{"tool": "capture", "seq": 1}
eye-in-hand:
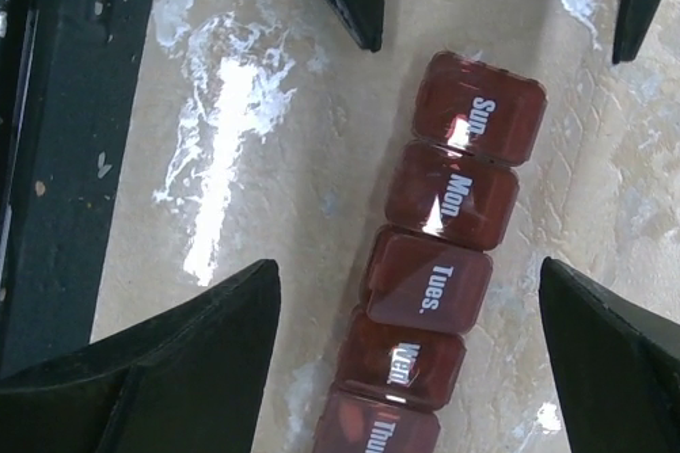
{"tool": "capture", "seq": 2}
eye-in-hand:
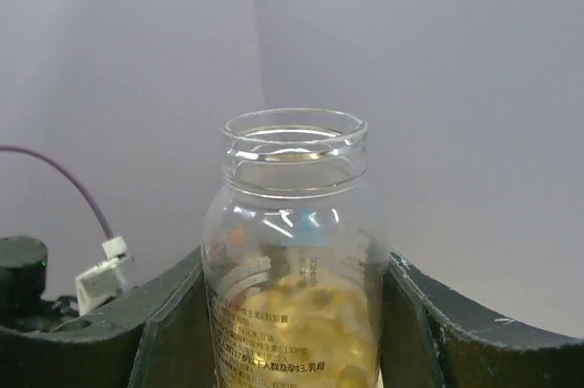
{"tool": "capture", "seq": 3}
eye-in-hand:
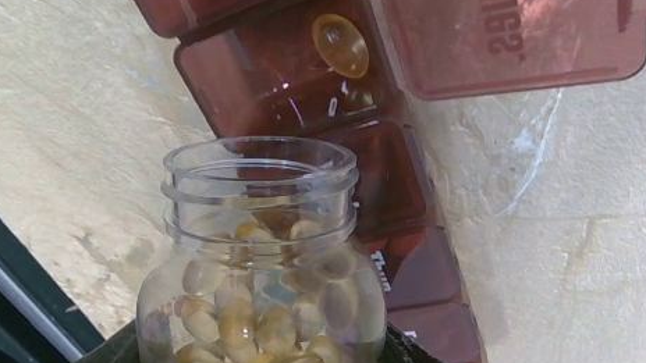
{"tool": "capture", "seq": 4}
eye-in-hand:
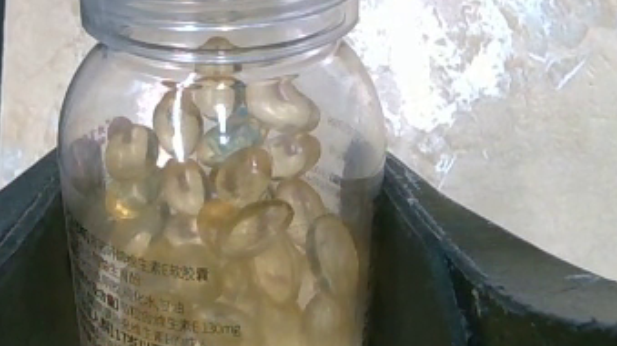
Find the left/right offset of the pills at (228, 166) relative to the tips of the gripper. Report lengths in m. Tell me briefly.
Estimate: 0.001 m right.
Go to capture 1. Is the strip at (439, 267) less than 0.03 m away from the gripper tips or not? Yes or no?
yes
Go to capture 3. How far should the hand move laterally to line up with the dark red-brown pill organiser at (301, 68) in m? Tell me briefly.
For the dark red-brown pill organiser at (301, 68): 0.007 m right.
